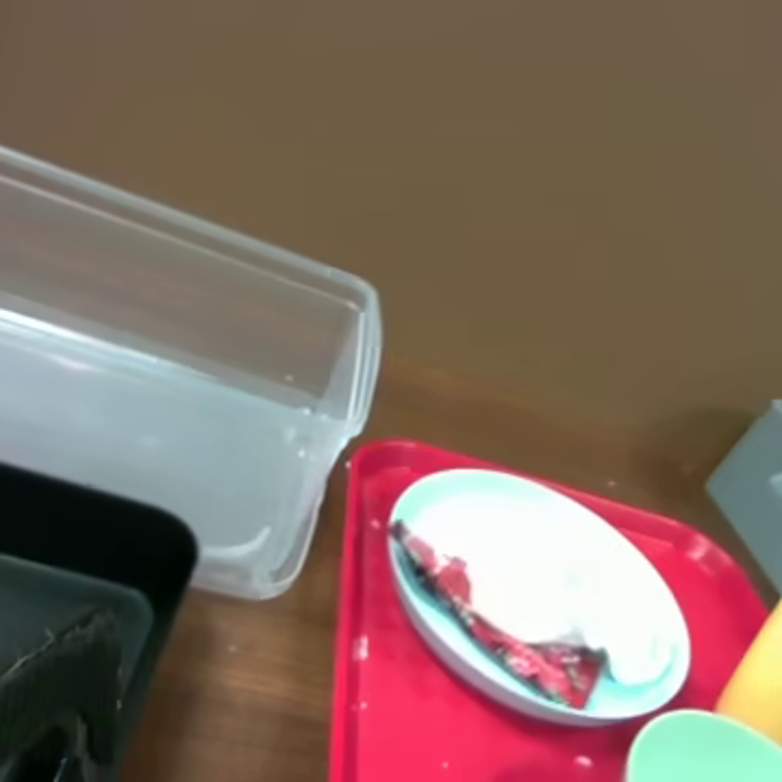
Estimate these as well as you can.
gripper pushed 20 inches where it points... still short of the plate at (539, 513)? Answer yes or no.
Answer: No
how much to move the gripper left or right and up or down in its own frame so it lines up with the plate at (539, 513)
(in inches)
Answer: right: 1.9 and down: 8.3
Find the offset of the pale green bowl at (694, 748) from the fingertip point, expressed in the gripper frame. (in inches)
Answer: right: 4.0, down: 8.2 and forward: 5.6
